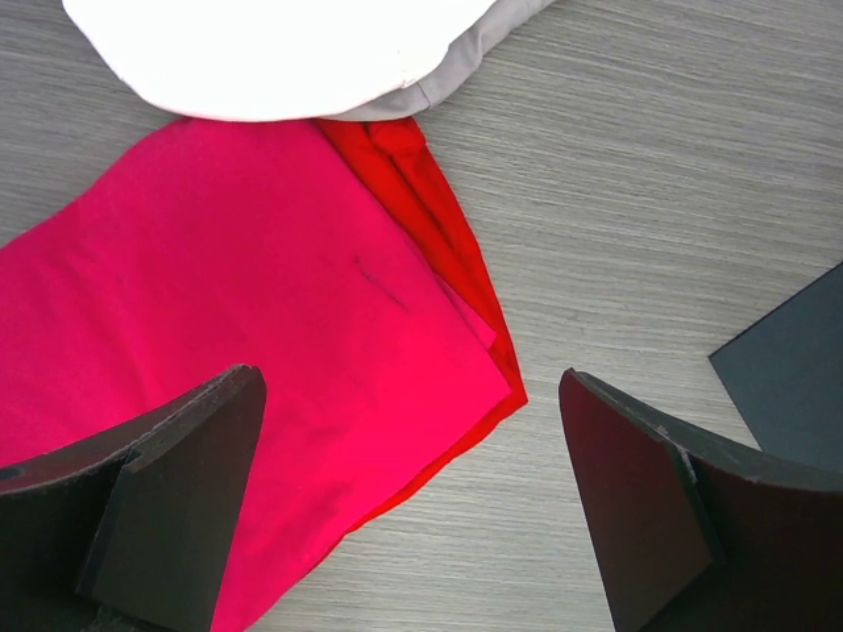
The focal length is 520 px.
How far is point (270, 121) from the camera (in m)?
0.254
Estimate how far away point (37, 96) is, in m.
0.271
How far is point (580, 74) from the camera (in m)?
0.297
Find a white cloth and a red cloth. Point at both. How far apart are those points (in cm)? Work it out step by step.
White cloth: pixel (227, 59), depth ≈ 24.5 cm
Red cloth: pixel (229, 244), depth ≈ 26.0 cm
Gap across the image ≈ 8.7 cm
Depth gap = 26.0 − 24.5 = 1.5 cm
Straight-line distance = √(gap across the image² + depth gap²) = √(8.7² + 1.5²) = 8.8 cm
